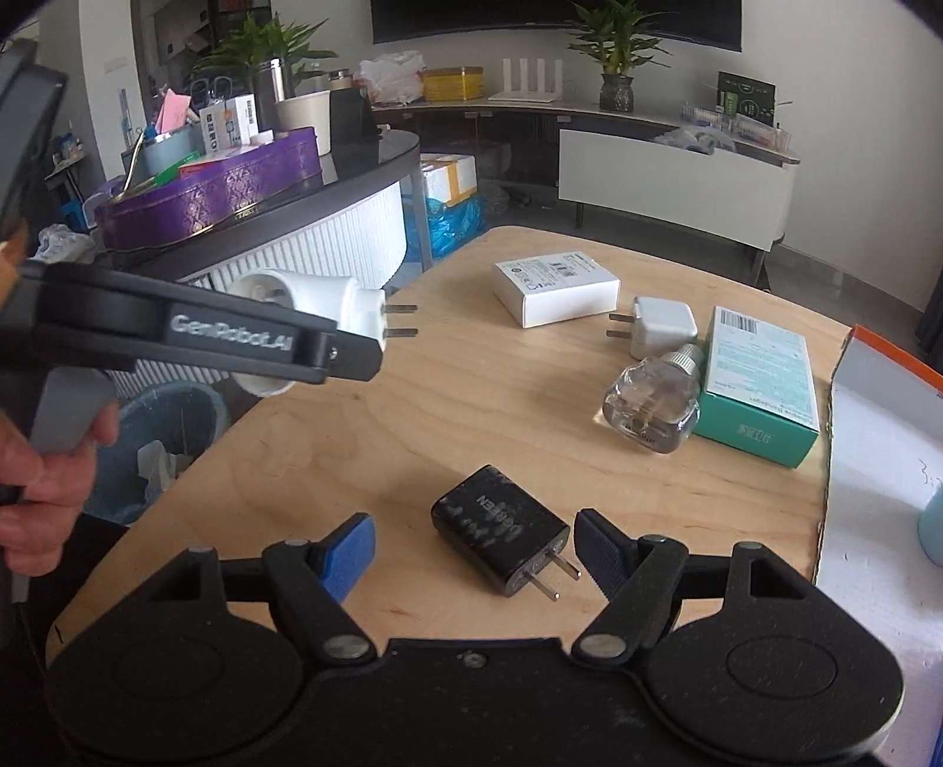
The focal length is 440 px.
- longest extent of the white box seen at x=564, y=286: 8.4 cm
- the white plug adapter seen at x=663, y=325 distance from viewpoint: 23.6 cm
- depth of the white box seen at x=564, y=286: 27.4 cm
